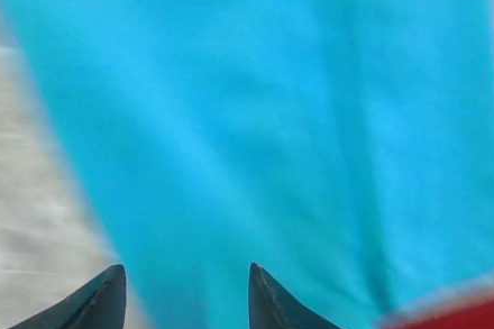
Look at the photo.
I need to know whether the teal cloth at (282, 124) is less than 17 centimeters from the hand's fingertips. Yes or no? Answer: Yes.
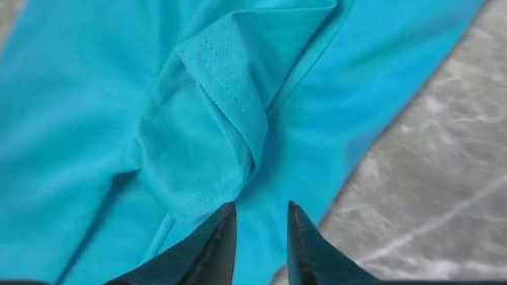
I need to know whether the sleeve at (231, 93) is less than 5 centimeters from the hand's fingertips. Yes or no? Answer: No.
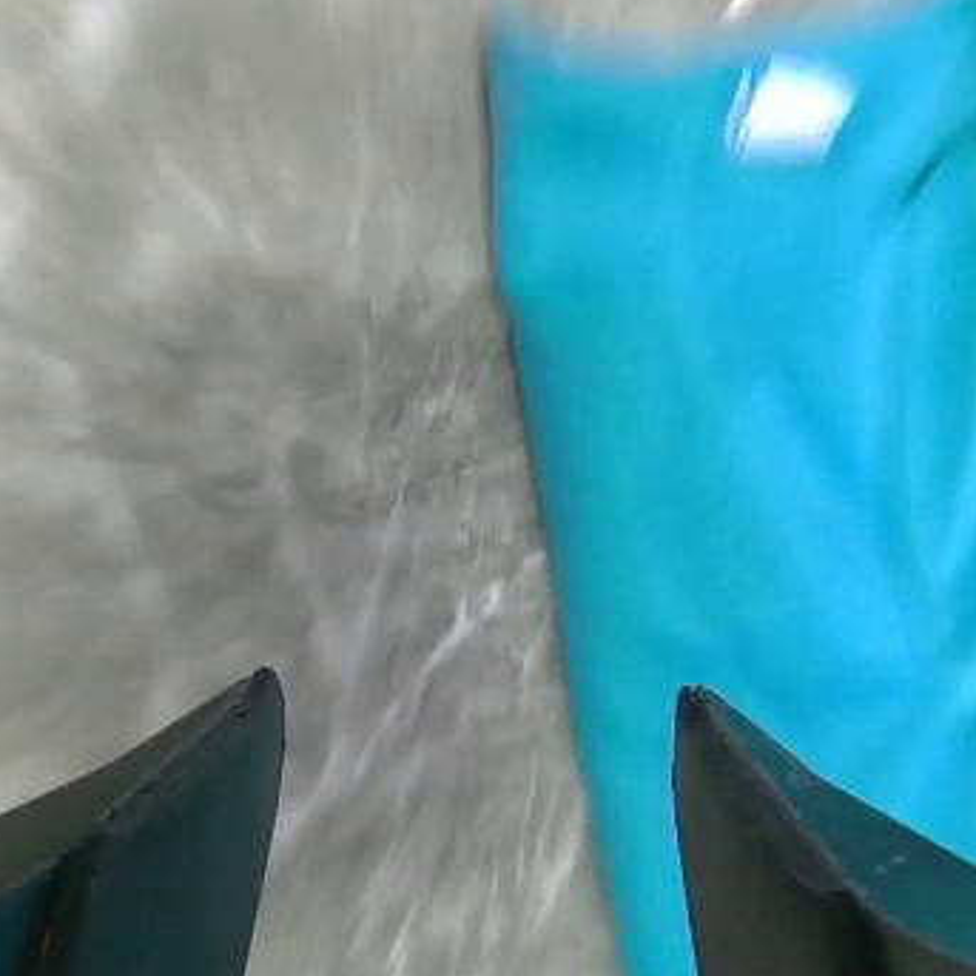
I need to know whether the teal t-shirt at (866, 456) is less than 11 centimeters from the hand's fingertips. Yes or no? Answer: No.
